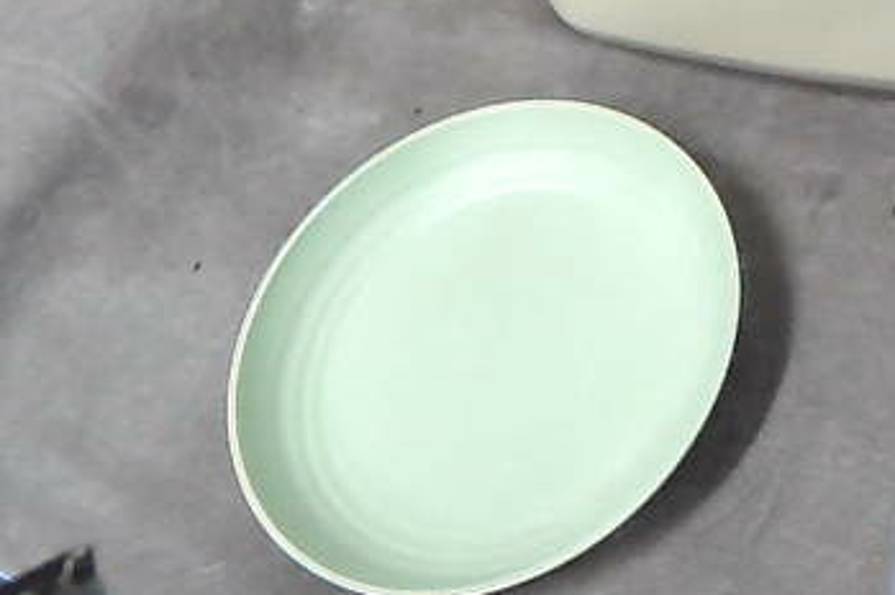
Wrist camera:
The round mint-green plate @ (483, 347): how wide?
A) 9.1 cm B) 4.2 cm C) 19.7 cm
C)
